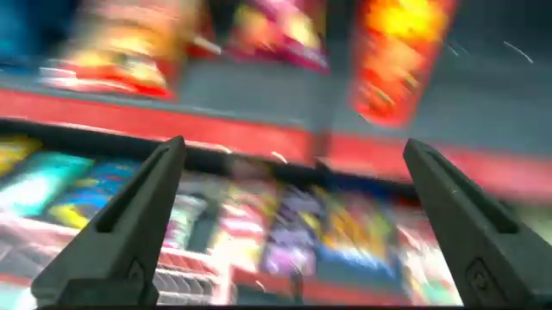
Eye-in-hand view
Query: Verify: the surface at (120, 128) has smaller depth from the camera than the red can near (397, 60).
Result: no
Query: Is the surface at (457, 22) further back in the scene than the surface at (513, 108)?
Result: yes
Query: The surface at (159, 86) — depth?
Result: Its depth is about 384 millimeters.
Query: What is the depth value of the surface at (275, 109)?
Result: Maybe 367 millimeters.
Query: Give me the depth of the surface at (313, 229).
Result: 688 millimeters.
